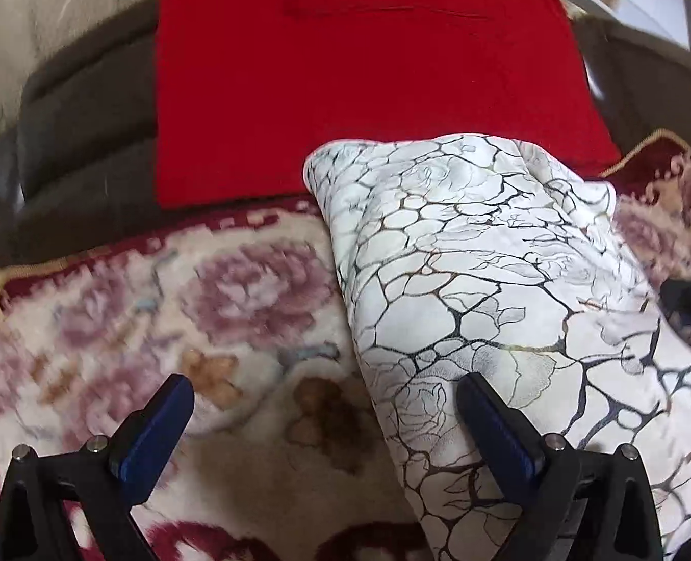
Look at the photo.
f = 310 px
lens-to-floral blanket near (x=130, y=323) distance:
23 centimetres
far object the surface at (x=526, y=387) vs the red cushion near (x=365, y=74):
The red cushion near (x=365, y=74)
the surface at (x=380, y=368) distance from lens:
13 centimetres
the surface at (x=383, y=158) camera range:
23 centimetres
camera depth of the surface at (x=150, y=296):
25 centimetres
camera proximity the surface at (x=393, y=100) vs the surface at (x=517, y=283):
The surface at (x=517, y=283)
